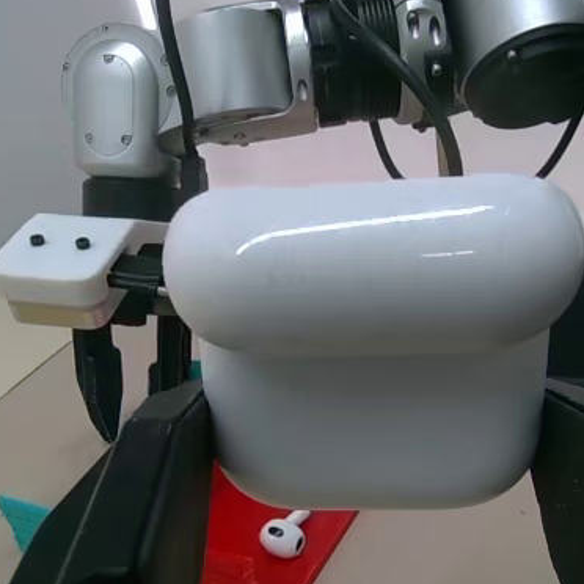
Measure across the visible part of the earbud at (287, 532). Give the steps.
Actual size ≈ 1.7 cm
Edge pixels: (262, 528), (304, 536)
Size in pixels = √((304 − 262)² + (536 − 528)²) = 43 px
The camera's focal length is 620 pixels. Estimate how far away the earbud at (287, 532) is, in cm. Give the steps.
Depth = focal length × actual size ÷ size in pixels = 620 × 1.7 ÷ 43 = 24.5 cm
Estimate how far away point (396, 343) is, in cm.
7.7
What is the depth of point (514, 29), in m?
0.24
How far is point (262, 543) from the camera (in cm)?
24.9
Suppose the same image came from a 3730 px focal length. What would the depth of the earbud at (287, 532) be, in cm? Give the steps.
Depth = focal length × actual size ÷ size in pixels = 3730 × 1.7 ÷ 43 = 147.5 cm
